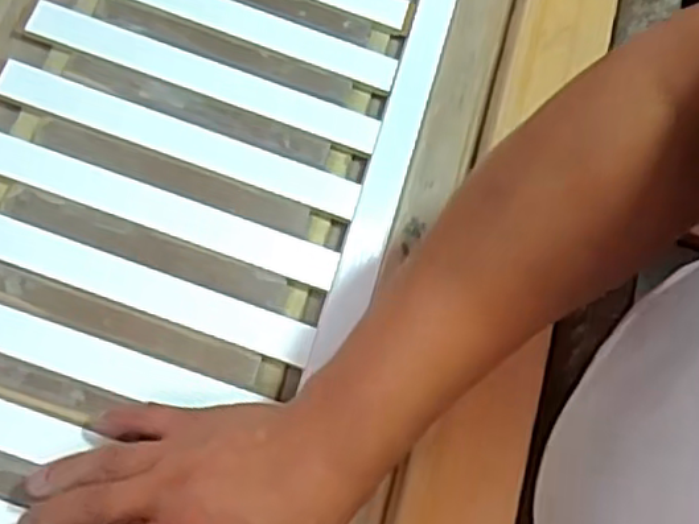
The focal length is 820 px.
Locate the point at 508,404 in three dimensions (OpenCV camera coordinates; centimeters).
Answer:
(8.3, 7.5, 45.8)

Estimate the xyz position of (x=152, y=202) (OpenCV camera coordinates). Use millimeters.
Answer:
(-116, -35, 476)

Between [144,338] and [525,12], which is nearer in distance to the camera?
[144,338]

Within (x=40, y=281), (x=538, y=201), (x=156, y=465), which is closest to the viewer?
(x=538, y=201)

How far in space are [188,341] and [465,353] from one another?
0.170m

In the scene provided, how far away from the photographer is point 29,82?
1.561 ft

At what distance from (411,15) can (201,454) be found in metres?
0.320

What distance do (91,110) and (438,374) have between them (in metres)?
0.265

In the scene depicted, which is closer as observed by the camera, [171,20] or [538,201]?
[538,201]

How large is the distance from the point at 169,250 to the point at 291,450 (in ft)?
0.502

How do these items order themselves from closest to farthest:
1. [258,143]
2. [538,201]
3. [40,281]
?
[538,201] < [40,281] < [258,143]

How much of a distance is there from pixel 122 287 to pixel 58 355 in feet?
0.164

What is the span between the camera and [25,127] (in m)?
0.478

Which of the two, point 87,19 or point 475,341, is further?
point 87,19

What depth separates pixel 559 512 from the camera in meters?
0.401

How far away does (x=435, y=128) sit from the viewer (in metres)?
0.521

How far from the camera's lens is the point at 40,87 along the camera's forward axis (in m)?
0.477

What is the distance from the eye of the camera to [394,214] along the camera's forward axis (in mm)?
504

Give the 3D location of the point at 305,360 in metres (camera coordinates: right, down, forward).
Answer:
(-0.025, 0.056, 0.478)

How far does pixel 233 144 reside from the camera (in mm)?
495

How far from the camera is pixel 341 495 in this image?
0.375 m

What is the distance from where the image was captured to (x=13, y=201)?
46.0cm

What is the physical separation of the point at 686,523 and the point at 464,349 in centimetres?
10.8
